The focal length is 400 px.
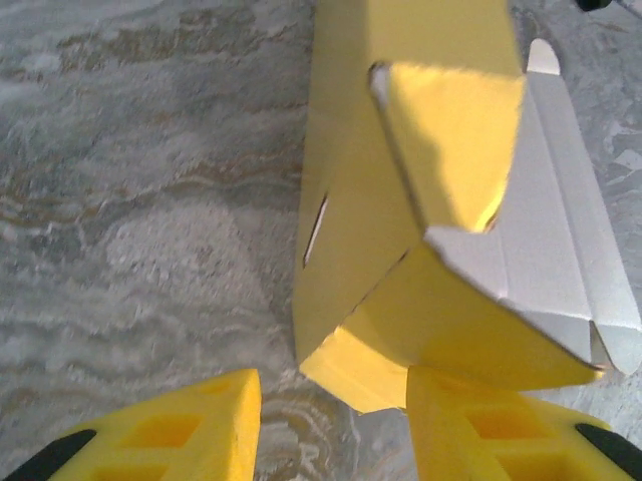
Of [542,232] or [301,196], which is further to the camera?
[542,232]

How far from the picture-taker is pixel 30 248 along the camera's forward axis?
0.162 m

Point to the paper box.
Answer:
(351, 200)

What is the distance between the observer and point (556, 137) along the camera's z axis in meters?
0.293

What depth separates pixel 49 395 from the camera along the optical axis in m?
0.143

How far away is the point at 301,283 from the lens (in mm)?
164

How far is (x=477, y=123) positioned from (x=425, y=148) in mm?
11

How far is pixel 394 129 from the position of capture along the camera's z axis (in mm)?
72

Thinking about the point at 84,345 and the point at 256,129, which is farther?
the point at 256,129

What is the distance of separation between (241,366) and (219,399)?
0.313 ft

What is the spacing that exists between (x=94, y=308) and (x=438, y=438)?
14.6 centimetres

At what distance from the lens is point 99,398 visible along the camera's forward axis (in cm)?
14.7

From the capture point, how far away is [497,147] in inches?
2.91

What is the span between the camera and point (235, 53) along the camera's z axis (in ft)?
0.789

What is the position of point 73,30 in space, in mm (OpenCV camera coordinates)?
(-139, -116, 215)

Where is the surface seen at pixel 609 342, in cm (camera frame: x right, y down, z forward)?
(16.3, 5.8, 22.4)

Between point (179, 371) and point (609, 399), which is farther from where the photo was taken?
point (609, 399)

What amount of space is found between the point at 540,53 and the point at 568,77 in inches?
1.31
